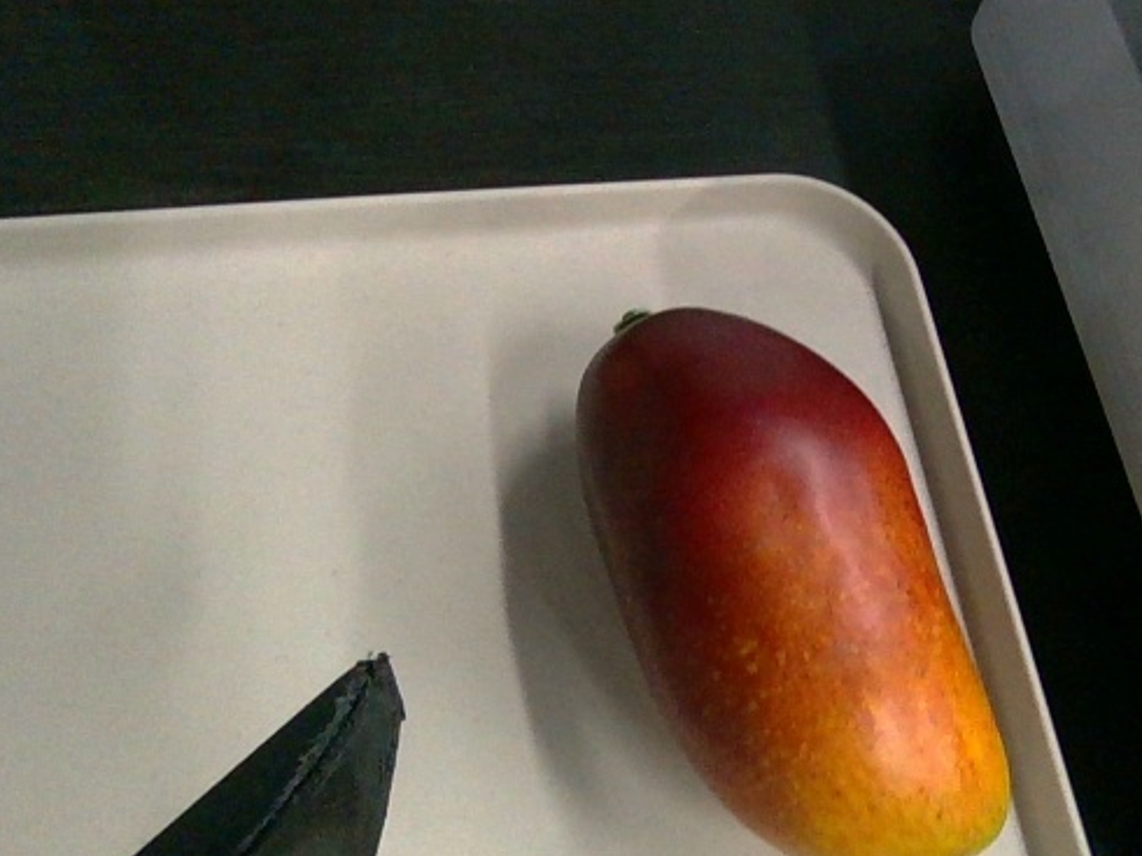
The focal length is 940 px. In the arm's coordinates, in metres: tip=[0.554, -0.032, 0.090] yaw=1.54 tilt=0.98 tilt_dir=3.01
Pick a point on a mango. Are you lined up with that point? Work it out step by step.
Mango: pixel (786, 586)
Where the gripper would land if lowered straight down: (698, 752)
Error right in the image ≈ 0.013 m
Error up in the image ≈ 0.022 m
Image right, in the arm's axes = (cos(yaw), sin(yaw)) = (cos(1.54), sin(1.54)) = (0.031, 1.000)
Image up, in the arm's axes = (-sin(yaw), cos(yaw)) = (-1.000, 0.031)
Move = error right * image right + error up * image up = 0.013 * (0.031, 1.000) + 0.022 * (-1.000, 0.031) = (-0.022, 0.014) m
New position = tip + move = (0.554, -0.032) + (-0.022, 0.014) = (0.532, -0.018) m
Distance to move = sqrt((-0.022)^2 + 0.014^2) = 0.026 m
Lined up (within 0.02 m)? 0.026 >= 0.02, so no
